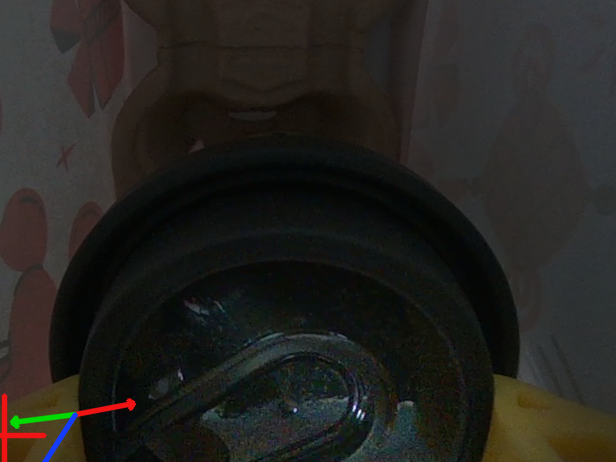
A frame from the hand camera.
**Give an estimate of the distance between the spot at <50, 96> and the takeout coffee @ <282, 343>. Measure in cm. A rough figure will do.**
10

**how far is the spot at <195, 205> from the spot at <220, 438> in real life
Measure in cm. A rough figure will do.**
4

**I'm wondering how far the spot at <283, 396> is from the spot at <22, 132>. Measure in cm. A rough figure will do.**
9

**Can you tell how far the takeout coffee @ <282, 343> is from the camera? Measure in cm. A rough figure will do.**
8

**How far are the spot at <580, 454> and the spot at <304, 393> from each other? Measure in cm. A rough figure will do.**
4

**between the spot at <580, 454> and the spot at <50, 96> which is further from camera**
spot at <50, 96>

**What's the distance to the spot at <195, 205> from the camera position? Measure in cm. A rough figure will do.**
8

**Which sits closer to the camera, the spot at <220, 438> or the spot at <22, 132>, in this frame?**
spot at <220, 438>

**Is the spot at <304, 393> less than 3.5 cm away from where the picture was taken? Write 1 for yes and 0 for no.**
0

